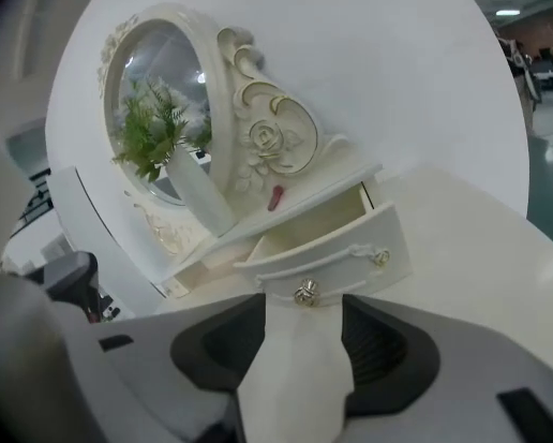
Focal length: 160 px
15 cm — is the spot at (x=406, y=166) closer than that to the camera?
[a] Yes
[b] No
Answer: [b] No
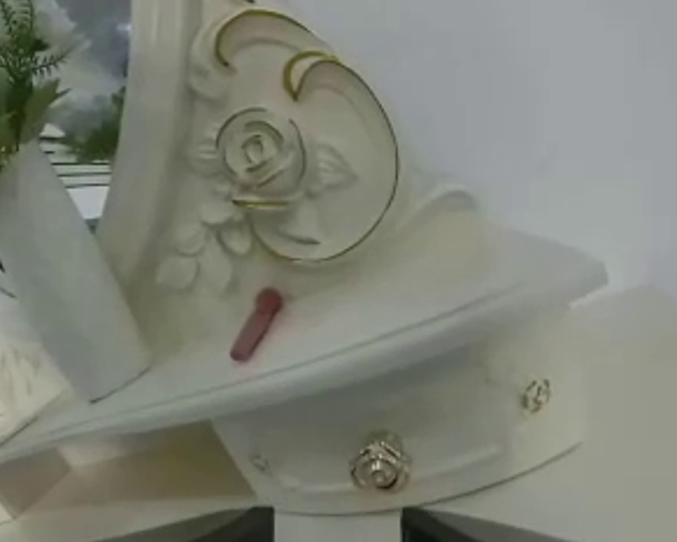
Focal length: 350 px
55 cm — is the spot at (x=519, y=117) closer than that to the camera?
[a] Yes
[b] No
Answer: [a] Yes
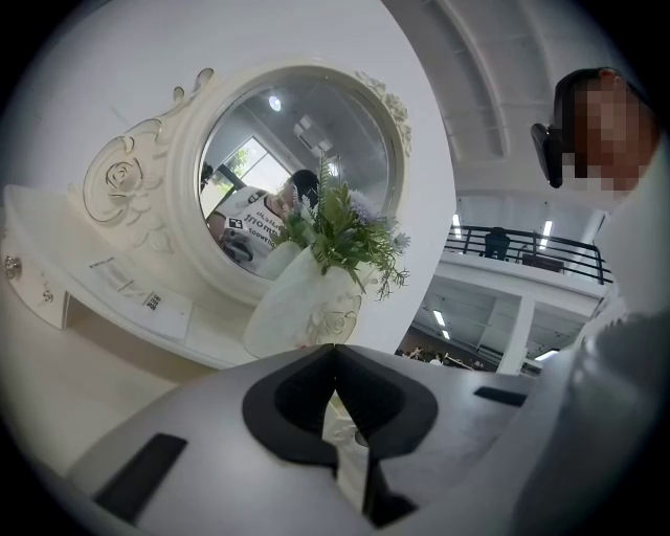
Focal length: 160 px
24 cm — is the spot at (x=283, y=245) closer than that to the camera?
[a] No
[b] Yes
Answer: [a] No
